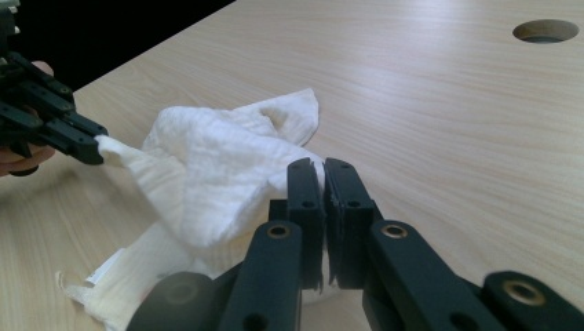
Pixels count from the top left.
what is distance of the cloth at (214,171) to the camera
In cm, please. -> ~17.7 centimetres
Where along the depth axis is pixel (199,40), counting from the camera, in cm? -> ~52.5 centimetres
